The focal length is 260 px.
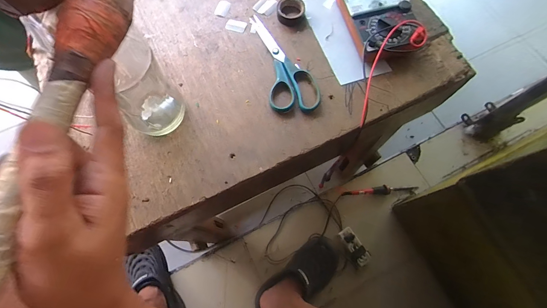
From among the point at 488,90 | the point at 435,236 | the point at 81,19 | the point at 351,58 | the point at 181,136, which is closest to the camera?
the point at 81,19

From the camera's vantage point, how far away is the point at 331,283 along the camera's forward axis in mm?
770

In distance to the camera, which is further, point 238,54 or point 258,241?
point 258,241

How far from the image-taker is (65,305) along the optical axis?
0.149 meters

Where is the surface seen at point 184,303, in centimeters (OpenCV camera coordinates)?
(-25.8, 43.0, 76.3)

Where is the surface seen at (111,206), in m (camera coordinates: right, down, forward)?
(-0.103, 0.033, 0.167)

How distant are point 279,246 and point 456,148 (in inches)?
28.34

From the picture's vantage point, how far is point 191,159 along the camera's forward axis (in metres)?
0.383

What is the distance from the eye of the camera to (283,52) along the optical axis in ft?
1.415

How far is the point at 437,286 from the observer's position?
0.766 m

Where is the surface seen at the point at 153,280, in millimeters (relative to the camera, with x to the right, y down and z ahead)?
(-317, 333, 696)

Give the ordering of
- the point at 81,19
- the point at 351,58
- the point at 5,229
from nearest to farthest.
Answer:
1. the point at 5,229
2. the point at 81,19
3. the point at 351,58

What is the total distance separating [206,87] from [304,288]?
1.792ft

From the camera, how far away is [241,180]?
0.369m

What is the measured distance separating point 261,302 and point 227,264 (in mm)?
159

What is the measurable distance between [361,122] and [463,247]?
1.609 ft

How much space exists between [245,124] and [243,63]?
0.111 metres

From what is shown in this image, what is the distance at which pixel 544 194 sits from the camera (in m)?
0.392

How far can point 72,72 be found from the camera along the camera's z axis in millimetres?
168

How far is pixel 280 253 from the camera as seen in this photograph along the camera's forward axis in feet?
2.609

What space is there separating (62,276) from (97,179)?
56 millimetres

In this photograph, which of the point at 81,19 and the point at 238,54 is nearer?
the point at 81,19

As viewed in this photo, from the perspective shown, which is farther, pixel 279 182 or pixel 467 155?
pixel 467 155
